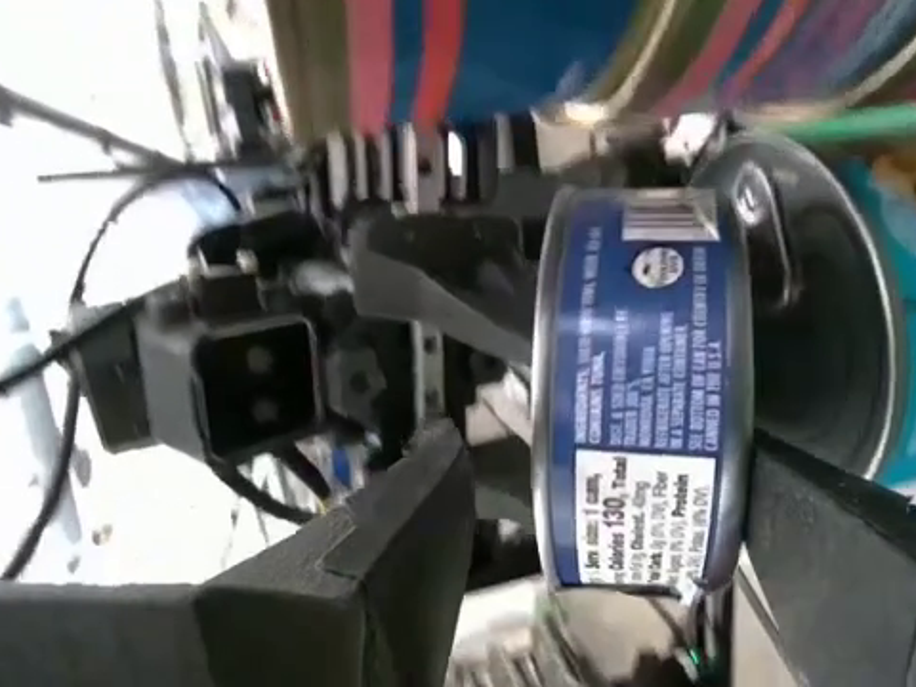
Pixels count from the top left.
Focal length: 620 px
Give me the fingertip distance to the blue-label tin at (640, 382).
The fingertips are 20 mm from the blue-label tin at (640, 382).
